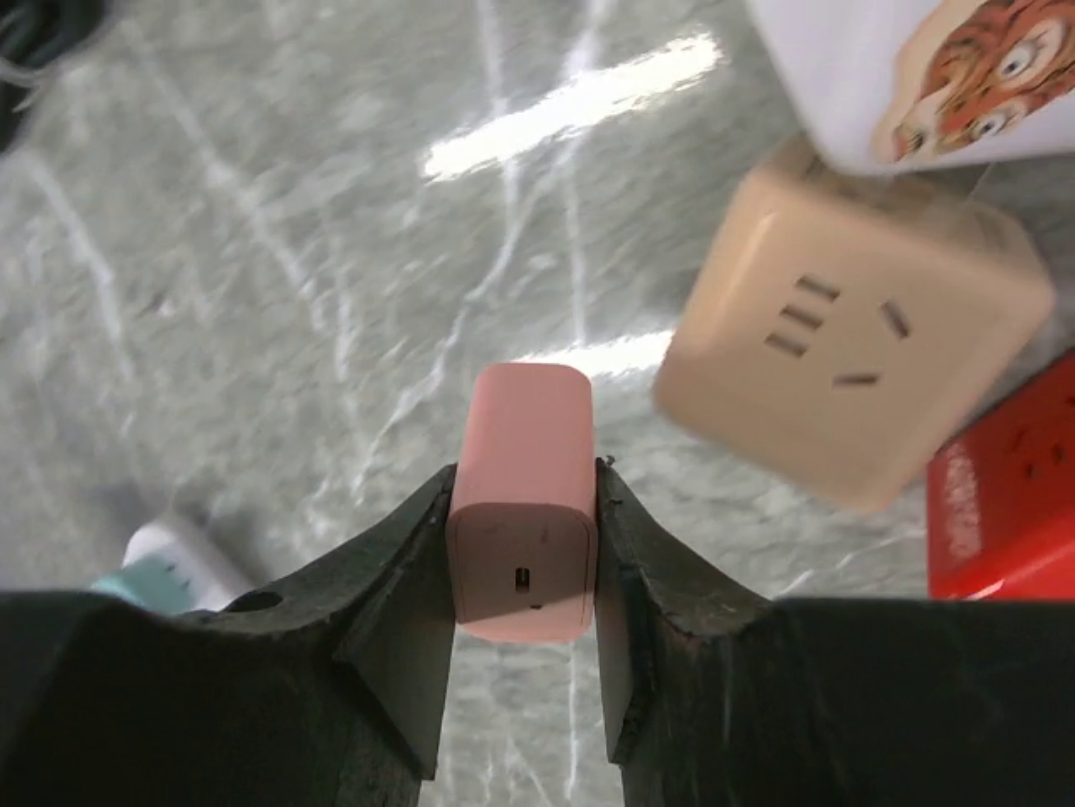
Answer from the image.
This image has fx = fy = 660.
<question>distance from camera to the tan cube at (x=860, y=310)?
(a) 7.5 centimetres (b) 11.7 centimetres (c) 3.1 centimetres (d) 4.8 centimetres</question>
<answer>b</answer>
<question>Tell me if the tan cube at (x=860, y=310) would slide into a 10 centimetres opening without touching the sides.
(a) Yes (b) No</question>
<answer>a</answer>
